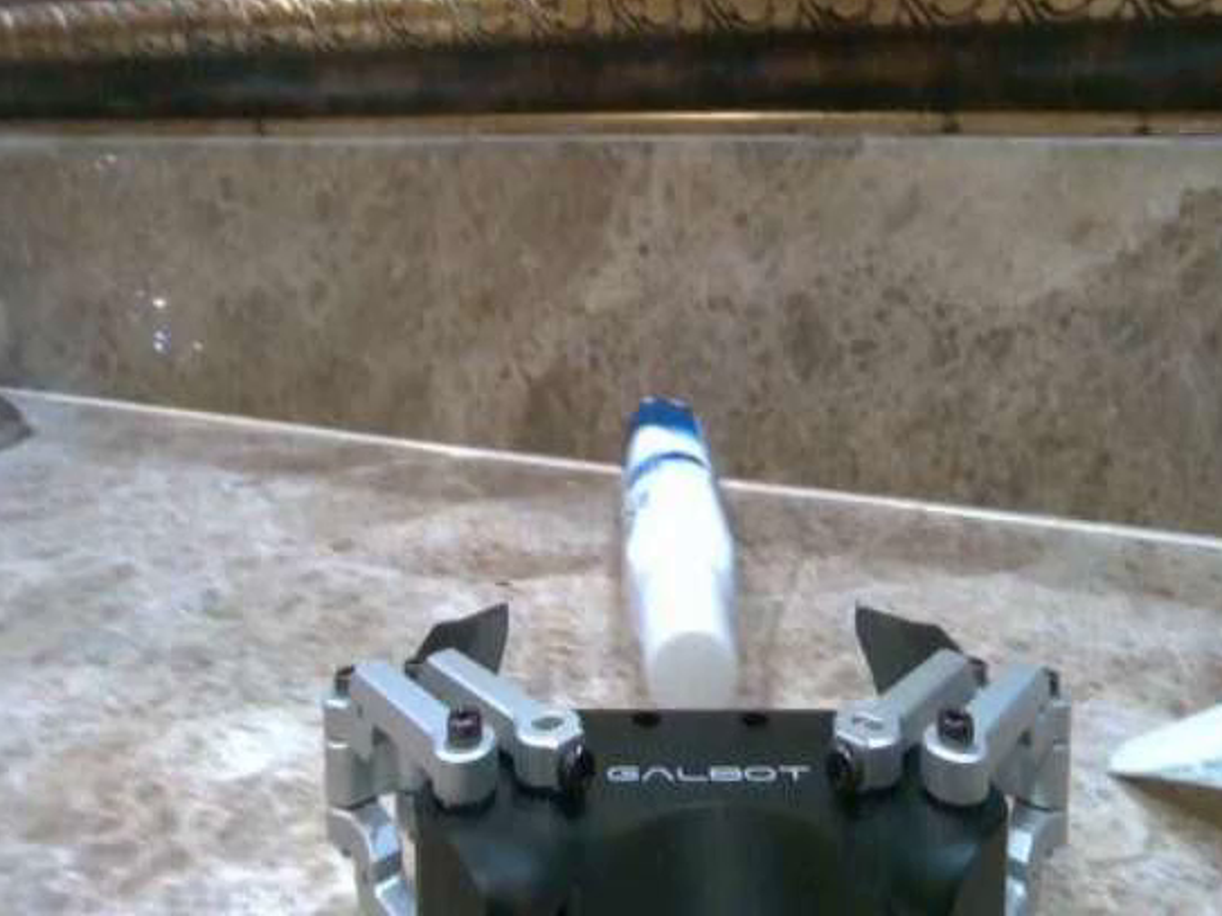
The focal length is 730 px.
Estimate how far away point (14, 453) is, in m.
0.390
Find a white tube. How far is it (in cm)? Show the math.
Location: (676, 532)
Opposite edges: (624, 556), (732, 551)
Span in pixels = sqrt((732 - 624)^2 + (556 - 551)^2) = 108 px
Physical span: about 3.5 cm
Distance from the camera = focal length * physical span / span in pixels = 730 * 3.5 / 108 = 23.7 cm
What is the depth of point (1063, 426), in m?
0.307
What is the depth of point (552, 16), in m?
0.322
